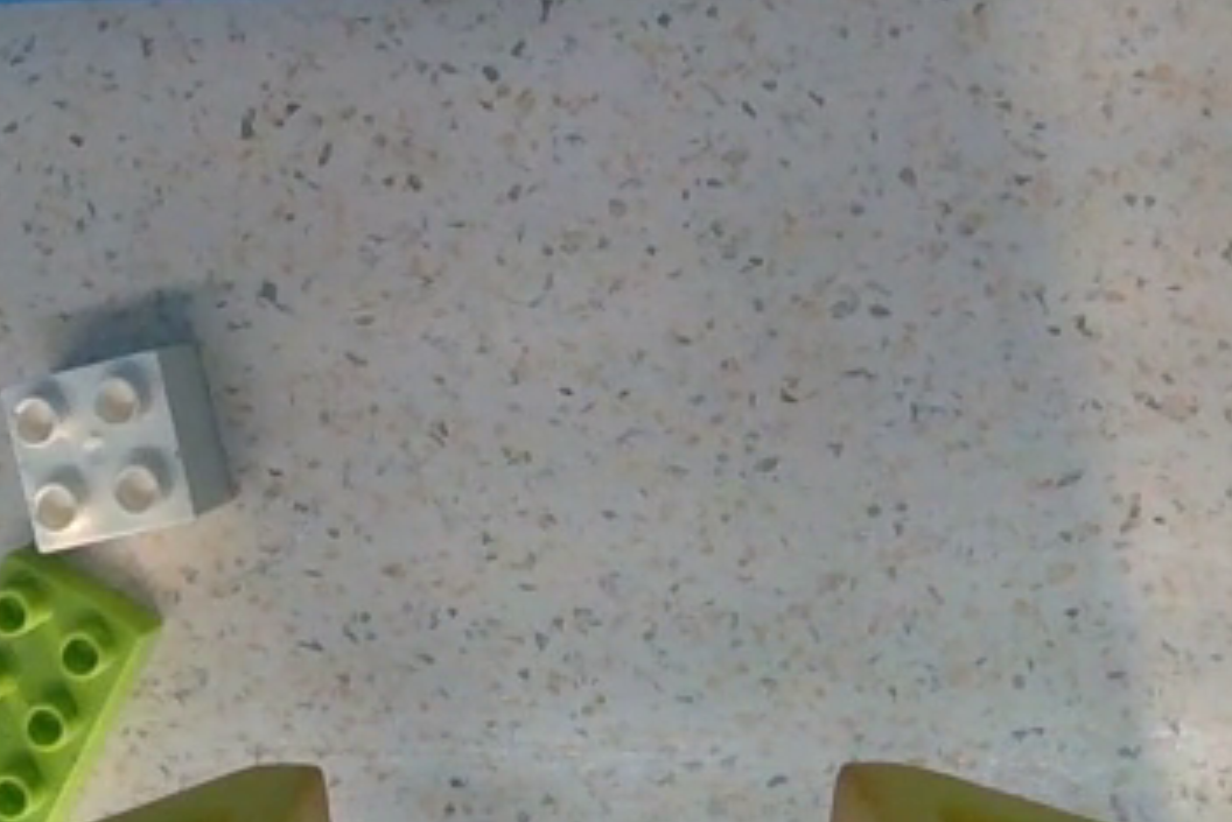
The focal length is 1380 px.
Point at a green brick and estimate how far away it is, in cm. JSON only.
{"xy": [19, 704], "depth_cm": 26.1}
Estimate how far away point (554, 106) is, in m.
0.25
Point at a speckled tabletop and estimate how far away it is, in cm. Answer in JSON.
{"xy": [1009, 173], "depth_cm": 24.2}
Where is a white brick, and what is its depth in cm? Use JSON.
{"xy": [117, 442], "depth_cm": 24.6}
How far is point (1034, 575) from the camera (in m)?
0.24
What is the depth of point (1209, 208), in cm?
23.7
